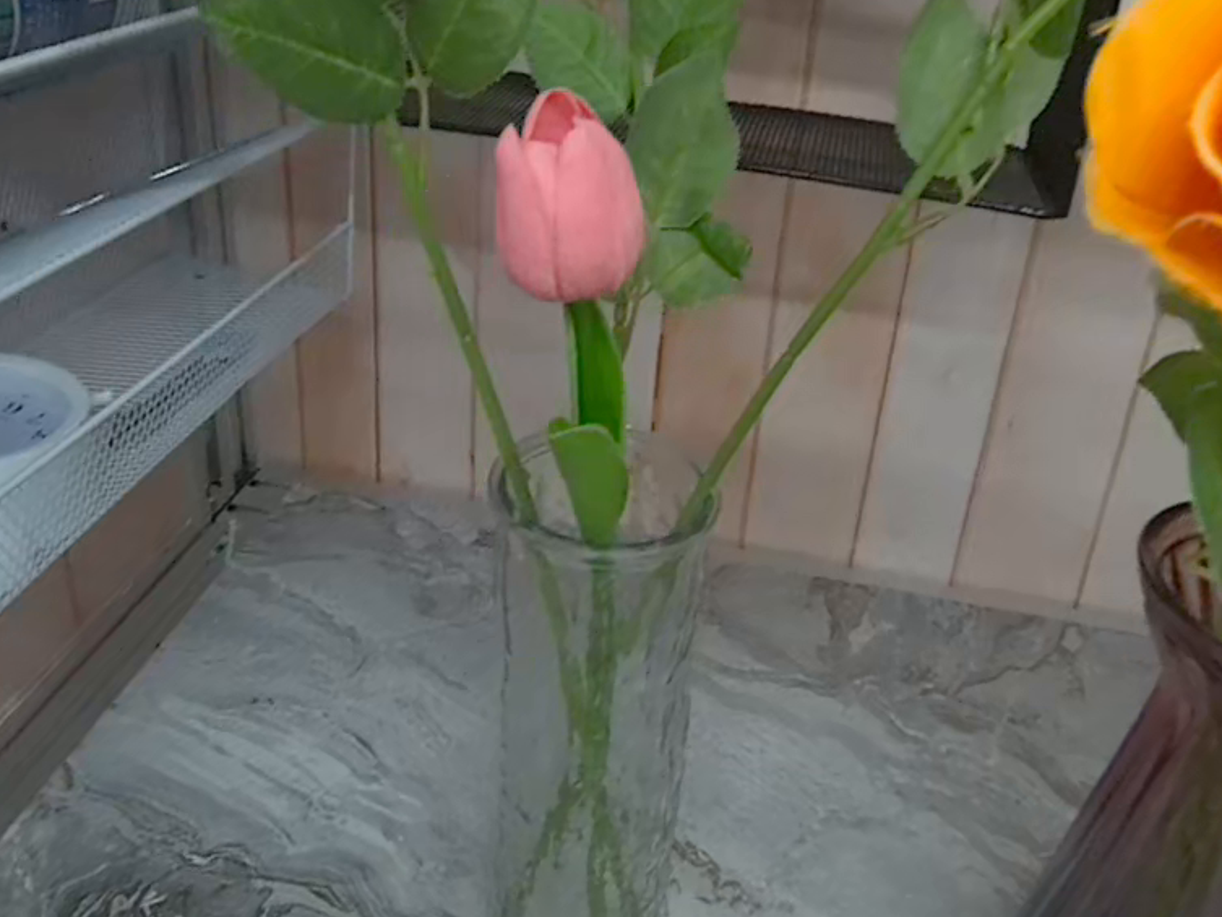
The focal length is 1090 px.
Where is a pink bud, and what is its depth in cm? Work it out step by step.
Pixel: (562, 171)
Edge pixels: (495, 196), (640, 196)
Size in the image = 640 - 495 = 145 px
Real size ≈ 3.4 cm
Depth = focal length × real size / size in the image = 1090 × 3.4 / 145 = 25.6 cm
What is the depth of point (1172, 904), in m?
0.327
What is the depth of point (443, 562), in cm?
64.1
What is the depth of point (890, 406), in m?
0.664
